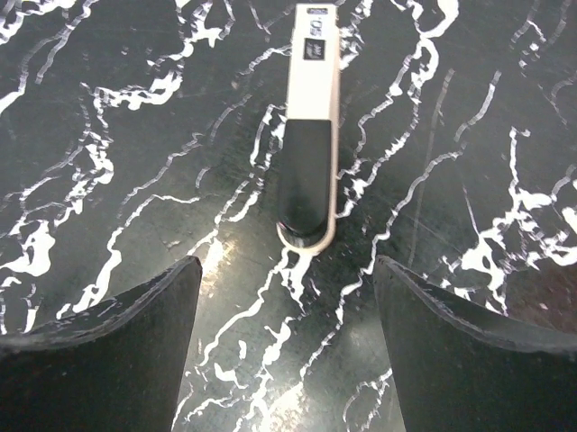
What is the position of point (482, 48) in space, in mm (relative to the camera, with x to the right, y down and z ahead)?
(127, -114, 232)

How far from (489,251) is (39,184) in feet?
1.036

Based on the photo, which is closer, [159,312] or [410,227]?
[159,312]

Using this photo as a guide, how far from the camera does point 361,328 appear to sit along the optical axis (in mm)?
227

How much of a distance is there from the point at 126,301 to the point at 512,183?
0.760 ft

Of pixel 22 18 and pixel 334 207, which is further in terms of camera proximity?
pixel 22 18

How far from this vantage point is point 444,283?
0.736ft

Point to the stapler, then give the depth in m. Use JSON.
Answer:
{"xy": [309, 126], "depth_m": 0.193}

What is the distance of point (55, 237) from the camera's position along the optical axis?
0.826 ft

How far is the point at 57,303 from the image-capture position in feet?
0.815

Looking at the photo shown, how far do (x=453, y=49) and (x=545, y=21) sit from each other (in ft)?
0.202

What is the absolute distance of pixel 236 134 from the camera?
24.4 centimetres

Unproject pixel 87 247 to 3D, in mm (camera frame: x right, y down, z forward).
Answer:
(-145, 19, 249)

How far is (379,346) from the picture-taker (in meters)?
0.226

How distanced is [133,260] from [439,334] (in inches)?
8.55

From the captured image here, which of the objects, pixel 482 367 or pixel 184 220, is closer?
pixel 482 367

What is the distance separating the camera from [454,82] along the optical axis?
0.232 m

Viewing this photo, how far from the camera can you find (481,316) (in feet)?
0.272
